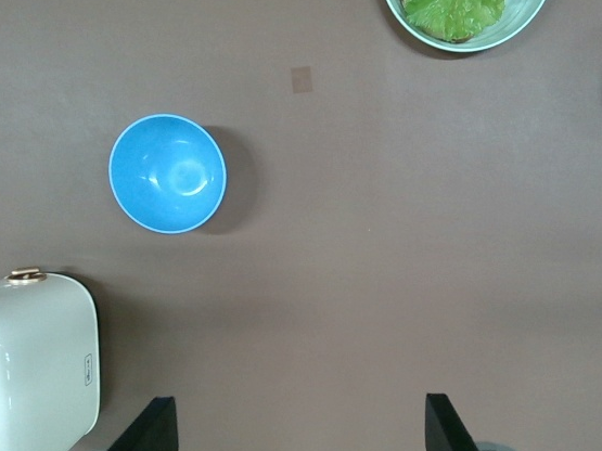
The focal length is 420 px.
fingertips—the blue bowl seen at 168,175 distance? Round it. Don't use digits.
forty-three centimetres
